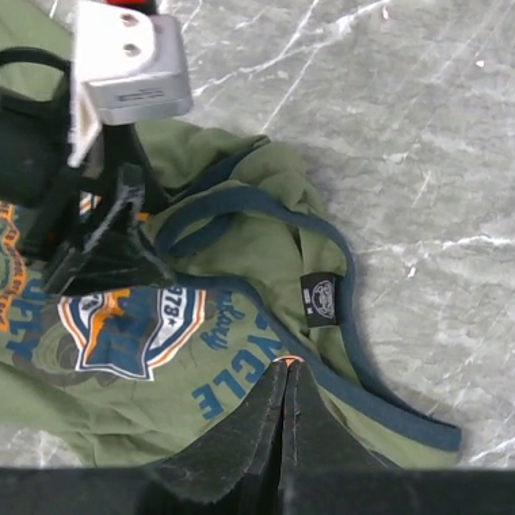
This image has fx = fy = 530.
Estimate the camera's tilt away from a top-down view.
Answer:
15°.
